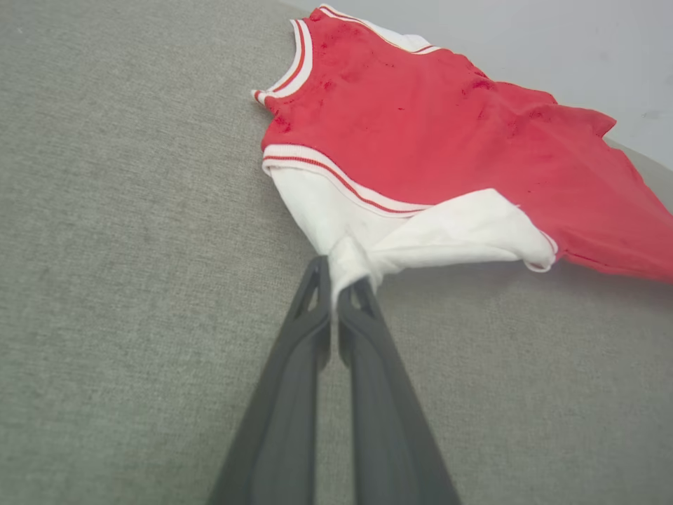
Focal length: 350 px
The picture puts the spot at column 120, row 24 at a depth of 23.9 centimetres.
In terms of distance to the camera, between the spot at column 93, row 417 and the spot at column 669, row 320 the larger belongs to the spot at column 669, row 320.
From where the picture was taken, the spot at column 207, row 268 is about 16.1 centimetres away.
From the spot at column 49, row 228 to the spot at column 503, row 154 it is 31.2 centimetres.
When the spot at column 49, row 228 and the spot at column 503, row 154 are compared by distance to the camera, the closer is the spot at column 49, row 228.
The depth at the spot at column 509, row 487 is 15.9 centimetres.
